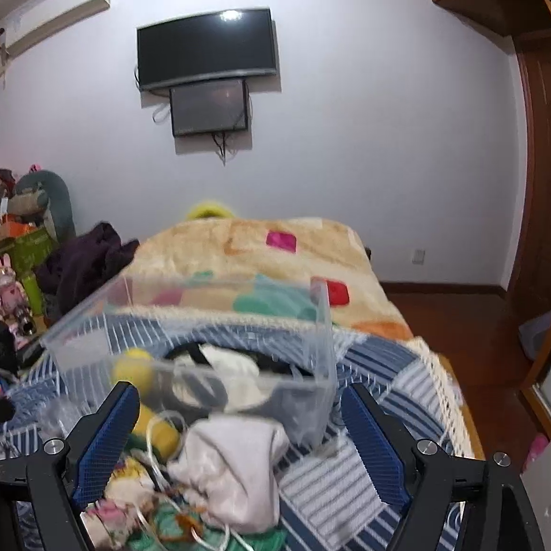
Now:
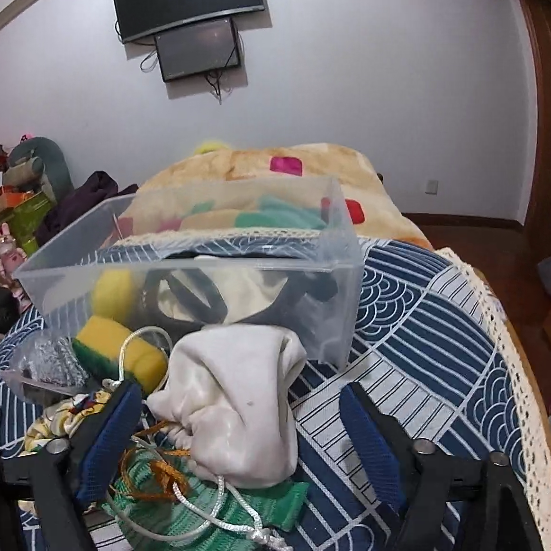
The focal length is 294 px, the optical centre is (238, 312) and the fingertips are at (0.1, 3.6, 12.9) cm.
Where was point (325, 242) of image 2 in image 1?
[311, 338]
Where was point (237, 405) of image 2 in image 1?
[240, 478]
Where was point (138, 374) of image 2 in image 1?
[159, 446]
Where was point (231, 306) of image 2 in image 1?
[232, 396]
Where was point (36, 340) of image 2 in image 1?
[62, 403]
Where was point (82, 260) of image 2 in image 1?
[91, 322]
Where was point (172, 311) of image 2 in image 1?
[182, 394]
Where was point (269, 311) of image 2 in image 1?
[263, 405]
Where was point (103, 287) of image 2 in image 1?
[124, 366]
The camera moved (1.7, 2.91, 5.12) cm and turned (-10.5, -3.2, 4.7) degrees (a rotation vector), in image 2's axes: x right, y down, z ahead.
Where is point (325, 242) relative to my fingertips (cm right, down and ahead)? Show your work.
Match in image 1: (311, 338)
Lens distortion: too large to triangulate
Estimated depth ≈ 25.6 cm
Right of the camera ≈ 8.0 cm
Down from the camera ≈ -6.4 cm
Offset = (right, down, depth) - fingertips = (8.0, -6.4, 25.6) - (0.1, 3.6, 12.9) = (7.9, -10.0, 12.7) cm
Between the fingers? no
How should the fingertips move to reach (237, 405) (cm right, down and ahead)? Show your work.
Match in image 1: (240, 478)
Lens distortion: too large to triangulate
Estimated depth ≈ 10.8 cm
Right of the camera = (x - centre x) × depth / focal length = (237 - 238) × 10.8 / 294 = 0.0 cm
Down from the camera = (y - centre y) × depth / focal length = (405 - 312) × 10.8 / 294 = 3.4 cm
Offset = (right, down, depth) - fingertips = (0.0, 3.4, 10.8) - (0.1, 3.6, 12.9) = (-0.1, -0.2, -2.1) cm
Between the fingers? yes
